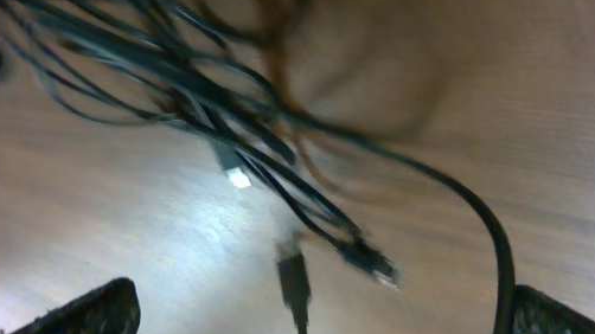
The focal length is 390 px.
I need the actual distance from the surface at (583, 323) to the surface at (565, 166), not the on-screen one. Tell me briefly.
Measured point to point, the surface at (583, 323) and the surface at (565, 166) are 84 mm apart.
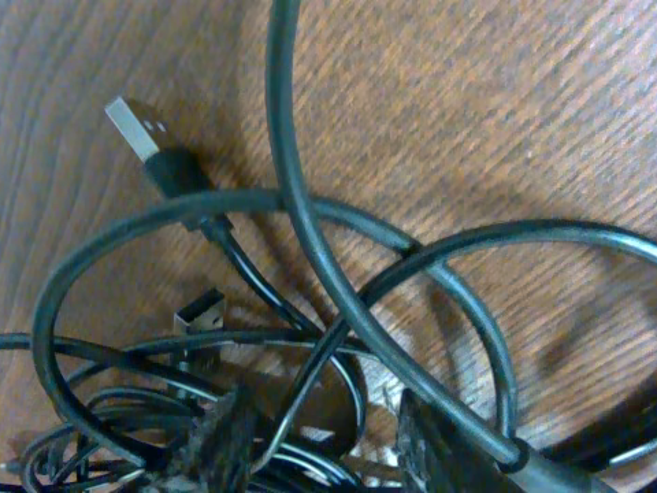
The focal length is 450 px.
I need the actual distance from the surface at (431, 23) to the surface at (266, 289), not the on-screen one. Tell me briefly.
Measured point to point, the surface at (431, 23) and the surface at (266, 289) are 63 mm apart.
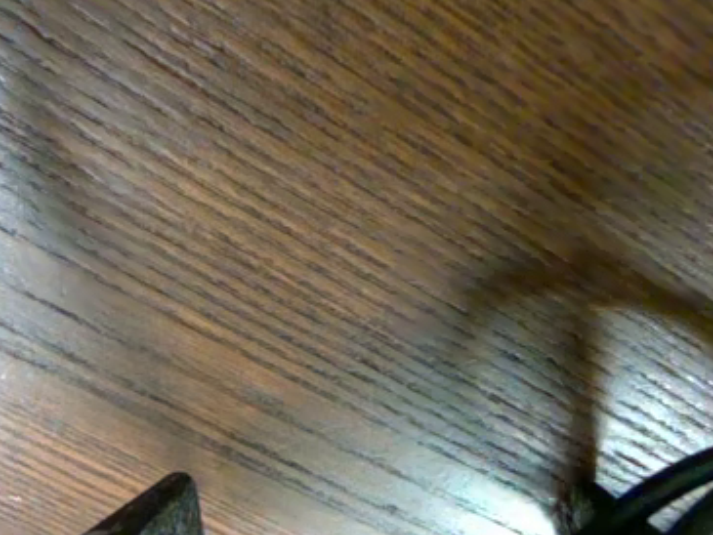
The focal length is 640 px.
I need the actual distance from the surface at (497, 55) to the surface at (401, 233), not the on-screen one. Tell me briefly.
Measured point to point, the surface at (497, 55) and the surface at (401, 233) are 21 mm apart.
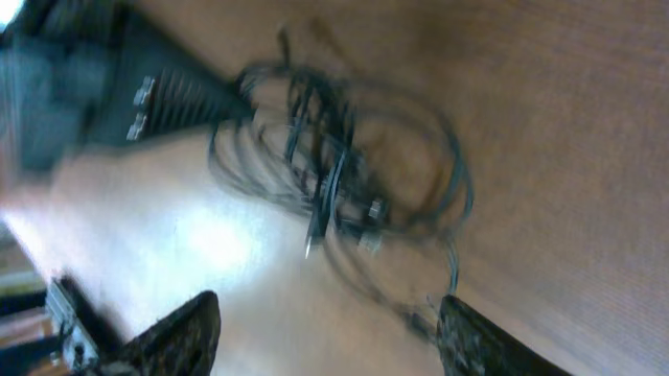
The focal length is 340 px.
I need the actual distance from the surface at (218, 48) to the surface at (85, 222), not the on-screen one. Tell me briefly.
Measured point to point, the surface at (218, 48) and the surface at (85, 222) are 361 mm apart.
